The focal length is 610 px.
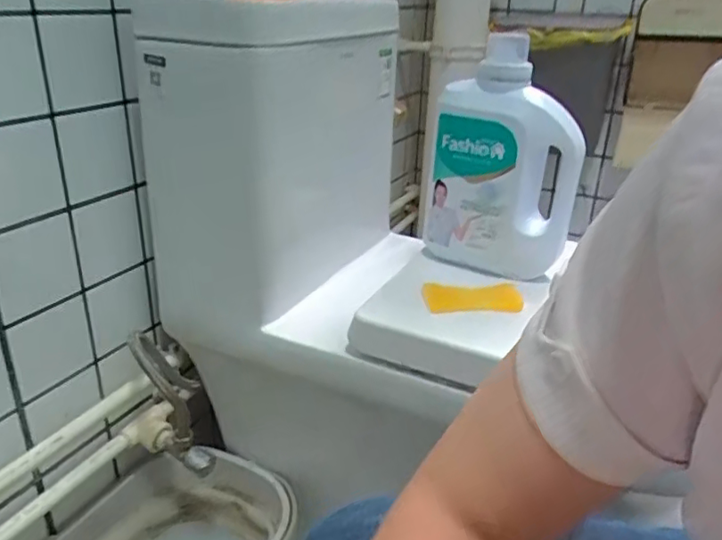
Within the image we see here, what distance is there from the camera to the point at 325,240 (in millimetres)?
1247

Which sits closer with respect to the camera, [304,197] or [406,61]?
[304,197]

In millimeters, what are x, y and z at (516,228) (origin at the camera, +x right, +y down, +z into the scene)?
(179, -48, 699)

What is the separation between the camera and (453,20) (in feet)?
4.21

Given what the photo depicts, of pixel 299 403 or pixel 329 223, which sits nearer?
pixel 299 403

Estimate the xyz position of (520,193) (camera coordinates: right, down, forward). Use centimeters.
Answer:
(18.0, -8.6, 68.4)

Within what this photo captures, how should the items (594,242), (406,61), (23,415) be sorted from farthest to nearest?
1. (406,61)
2. (23,415)
3. (594,242)

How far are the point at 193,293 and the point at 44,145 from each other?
61.7 centimetres

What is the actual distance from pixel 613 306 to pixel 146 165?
0.74 m

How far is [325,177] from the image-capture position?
1.09m

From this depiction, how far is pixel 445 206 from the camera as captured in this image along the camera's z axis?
0.73m

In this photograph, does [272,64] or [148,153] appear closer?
[272,64]

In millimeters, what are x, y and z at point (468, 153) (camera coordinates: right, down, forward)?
(122, -132, 688)

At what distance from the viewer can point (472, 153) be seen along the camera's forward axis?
0.69 metres

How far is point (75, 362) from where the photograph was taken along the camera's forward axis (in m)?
0.70

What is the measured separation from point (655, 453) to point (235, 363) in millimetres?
575

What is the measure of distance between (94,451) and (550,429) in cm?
66.4

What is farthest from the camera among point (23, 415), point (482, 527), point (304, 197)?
point (304, 197)

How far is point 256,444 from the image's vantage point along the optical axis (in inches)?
31.92

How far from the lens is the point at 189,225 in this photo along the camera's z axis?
3.445 feet

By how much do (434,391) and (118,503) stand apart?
46.8 centimetres

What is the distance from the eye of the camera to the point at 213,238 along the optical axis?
1.11 m

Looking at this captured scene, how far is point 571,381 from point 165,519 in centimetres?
75.7
